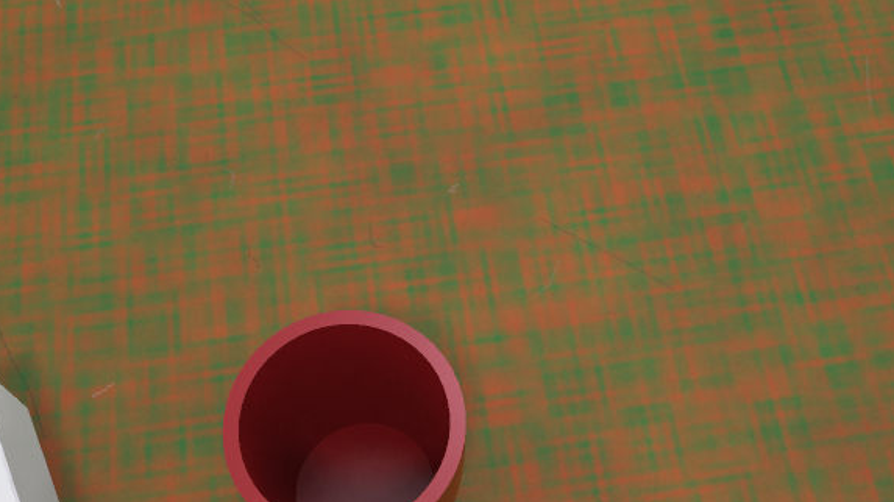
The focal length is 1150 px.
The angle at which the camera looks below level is 65°.
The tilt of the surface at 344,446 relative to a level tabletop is 0°.
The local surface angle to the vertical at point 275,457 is 5°.
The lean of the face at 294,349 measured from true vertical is 1°.
